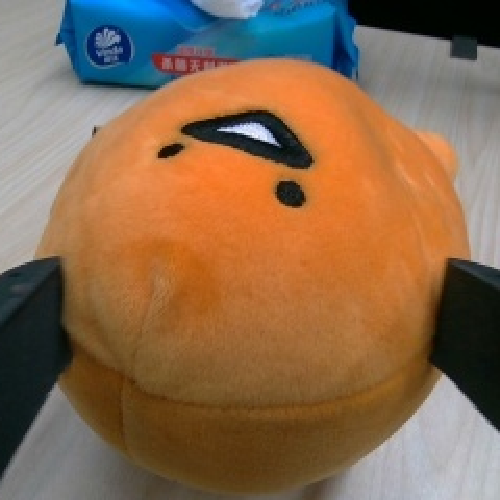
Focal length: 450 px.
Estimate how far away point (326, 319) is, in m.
0.075
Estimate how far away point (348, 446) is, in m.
0.081
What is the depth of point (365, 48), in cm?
39.4
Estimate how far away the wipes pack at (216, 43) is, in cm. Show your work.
Physical size ≈ 20.6 cm
Edge pixels: (59, 43), (353, 43)
Apparent size = 353 - 59 = 294 px
Depth = focal length × physical size / apparent size = 450 × 20.6 / 294 = 31.5 cm
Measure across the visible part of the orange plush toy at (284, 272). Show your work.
Physical size ≈ 8.8 cm
Edge pixels: (66, 304), (468, 246)
Apparent size = √((468 - 66)² + (304 - 246)²) = 406 px
